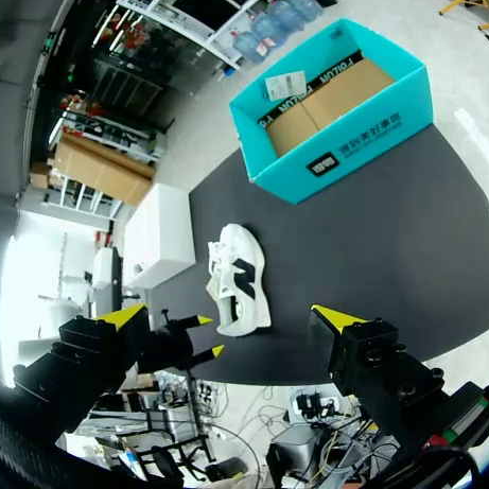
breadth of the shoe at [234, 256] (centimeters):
12.7
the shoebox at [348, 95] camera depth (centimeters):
43.1
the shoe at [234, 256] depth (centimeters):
53.1
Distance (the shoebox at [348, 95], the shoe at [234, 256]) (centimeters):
49.7
